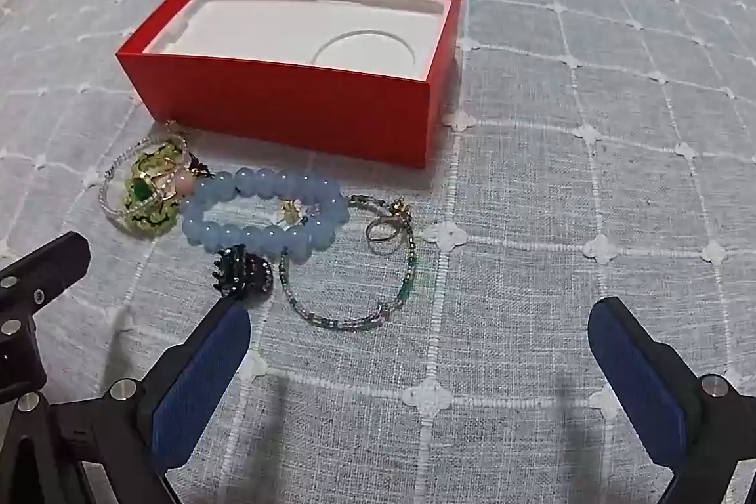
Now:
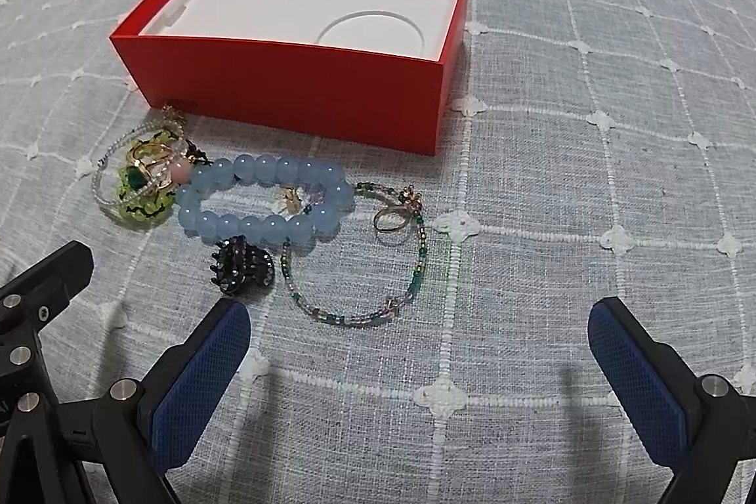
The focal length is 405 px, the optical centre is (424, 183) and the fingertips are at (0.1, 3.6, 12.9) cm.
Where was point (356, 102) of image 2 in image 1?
[350, 119]
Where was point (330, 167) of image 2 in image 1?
[326, 180]
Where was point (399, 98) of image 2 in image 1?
[390, 116]
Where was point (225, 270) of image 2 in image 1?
[226, 276]
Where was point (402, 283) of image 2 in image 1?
[392, 290]
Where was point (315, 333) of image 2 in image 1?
[310, 336]
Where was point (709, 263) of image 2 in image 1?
[692, 271]
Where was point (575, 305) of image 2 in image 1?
[559, 311]
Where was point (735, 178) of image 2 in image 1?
[721, 187]
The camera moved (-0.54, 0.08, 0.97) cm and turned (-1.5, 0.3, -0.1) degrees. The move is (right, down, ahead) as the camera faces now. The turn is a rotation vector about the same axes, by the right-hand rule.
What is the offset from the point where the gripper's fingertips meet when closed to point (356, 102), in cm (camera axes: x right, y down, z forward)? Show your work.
In image 1: (350, 119)
Lens distortion: small
Without the rotation = (350, 119) rotated by (1.5, -0.3, 0.1) degrees = (348, 108)
Parallax in x = 348 - 356 = -8 px, too small to triangulate
Depth by eye ≈ 16.9 cm
Right of the camera = (x - centre x) · depth / focal length = (356 - 424) · 16.9 / 405 = -2.8 cm
Down from the camera = (y - centre y) · depth / focal length = (102 - 183) · 16.9 / 405 = -3.4 cm
Offset = (right, down, depth) - fingertips = (-2.8, -3.4, 16.9) - (0.1, 3.6, 12.9) = (-2.9, -7.0, 4.0) cm
Would closing now pinch that exact spot? no
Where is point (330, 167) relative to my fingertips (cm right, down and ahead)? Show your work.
In image 1: (326, 180)
Lens distortion: small
Without the rotation = (326, 180) rotated by (1.5, -0.3, 0.1) degrees = (324, 169)
Parallax in x = 324 - 330 = -6 px, too small to triangulate
Depth by eye ≈ 18.0 cm
Right of the camera ≈ -4.3 cm
Down from the camera ≈ -0.8 cm
Offset = (right, down, depth) - fingertips = (-4.3, -0.8, 18.0) - (0.1, 3.6, 12.9) = (-4.4, -4.4, 5.1) cm
Would closing now pinch that exact spot? no
